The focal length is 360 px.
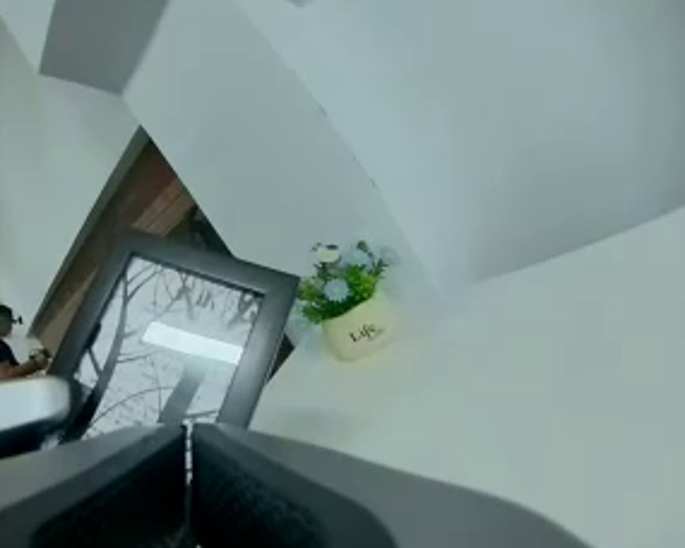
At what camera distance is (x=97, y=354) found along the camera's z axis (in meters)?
0.154

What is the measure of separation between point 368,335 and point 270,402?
0.204 m

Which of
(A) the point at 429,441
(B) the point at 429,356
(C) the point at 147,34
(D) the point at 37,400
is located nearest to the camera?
(D) the point at 37,400

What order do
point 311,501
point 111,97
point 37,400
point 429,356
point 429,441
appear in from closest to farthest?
point 311,501
point 37,400
point 429,441
point 429,356
point 111,97

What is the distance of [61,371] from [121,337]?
0.128 feet

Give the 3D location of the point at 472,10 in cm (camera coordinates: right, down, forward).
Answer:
(24.3, -41.7, 54.8)

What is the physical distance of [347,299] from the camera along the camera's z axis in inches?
21.92

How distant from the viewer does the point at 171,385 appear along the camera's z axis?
15.5cm

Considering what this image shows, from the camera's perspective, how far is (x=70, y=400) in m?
0.133

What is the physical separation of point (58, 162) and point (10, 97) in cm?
43.7

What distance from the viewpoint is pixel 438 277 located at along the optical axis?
66.7 centimetres

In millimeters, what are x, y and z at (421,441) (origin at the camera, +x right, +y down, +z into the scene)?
(90, 172, 387)

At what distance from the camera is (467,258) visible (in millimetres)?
699

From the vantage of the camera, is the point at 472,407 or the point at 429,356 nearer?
the point at 472,407

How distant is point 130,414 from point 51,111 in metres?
1.394

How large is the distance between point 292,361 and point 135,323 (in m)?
0.569

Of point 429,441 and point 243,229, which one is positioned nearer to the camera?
point 429,441

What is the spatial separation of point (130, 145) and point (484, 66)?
0.915 m

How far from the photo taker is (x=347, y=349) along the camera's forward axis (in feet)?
1.952

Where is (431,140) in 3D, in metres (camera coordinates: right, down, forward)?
(0.175, -0.244, 0.695)

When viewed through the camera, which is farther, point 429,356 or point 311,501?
point 429,356

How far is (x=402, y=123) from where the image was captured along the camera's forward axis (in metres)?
0.698

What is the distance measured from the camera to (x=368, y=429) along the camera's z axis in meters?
0.443
